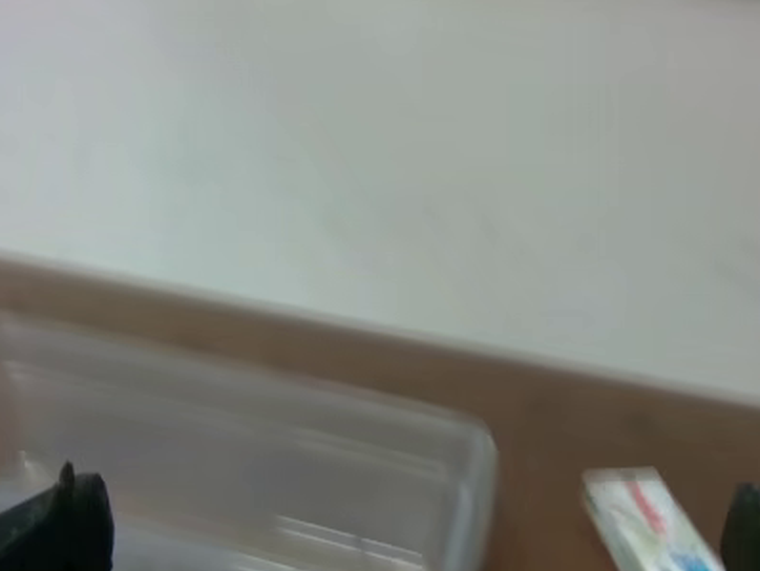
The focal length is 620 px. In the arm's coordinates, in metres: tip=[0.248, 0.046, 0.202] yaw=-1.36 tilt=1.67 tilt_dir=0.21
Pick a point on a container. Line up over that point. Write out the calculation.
Container: pixel (300, 489)
Spot straight below the gripper: below the picture
Gap right in the picture ≈ -0.060 m
Gap up in the picture ≈ 0.232 m
Picture right, in the arm's axes = (cos(yaw), sin(yaw)) = (cos(-1.36), sin(-1.36)) = (0.209, -0.978)
Picture up, in the arm's axes = (-sin(yaw), cos(yaw)) = (0.978, 0.209)
Move = gap right * picture right + gap up * picture up = -0.060 * (0.209, -0.978) + 0.232 * (0.978, 0.209) = (0.214, 0.107) m
Target = tip + move = (0.248, 0.046) + (0.214, 0.107) = (0.462, 0.153) m
Length of the move = sqrt(0.214^2 + 0.107^2) = 0.239 m
Already lined up (within 0.02 m)? 0.239 >= 0.02, so no
